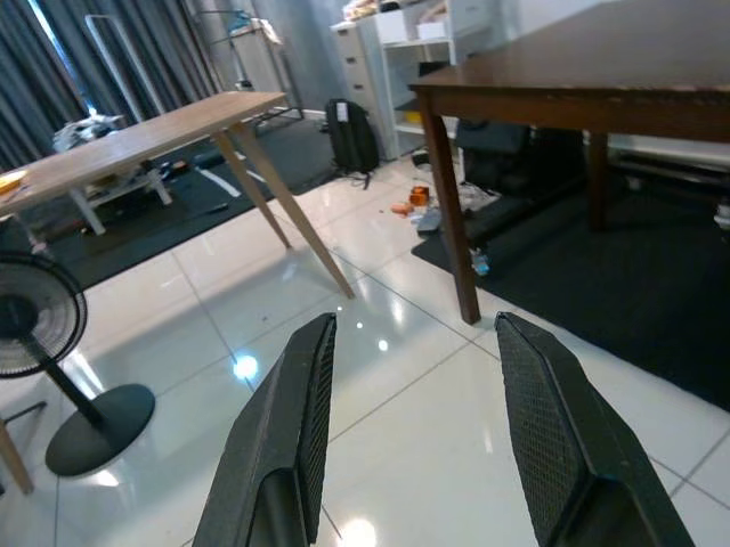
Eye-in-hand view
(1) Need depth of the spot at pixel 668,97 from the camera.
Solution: 57.5 cm
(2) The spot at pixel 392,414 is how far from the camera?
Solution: 107.5 cm
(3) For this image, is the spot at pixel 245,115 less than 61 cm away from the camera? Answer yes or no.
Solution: no
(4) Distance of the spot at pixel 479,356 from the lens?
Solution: 115.0 cm
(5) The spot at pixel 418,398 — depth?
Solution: 109.2 cm
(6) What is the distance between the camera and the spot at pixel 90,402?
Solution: 131.5 cm
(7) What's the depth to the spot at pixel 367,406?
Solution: 111.8 cm
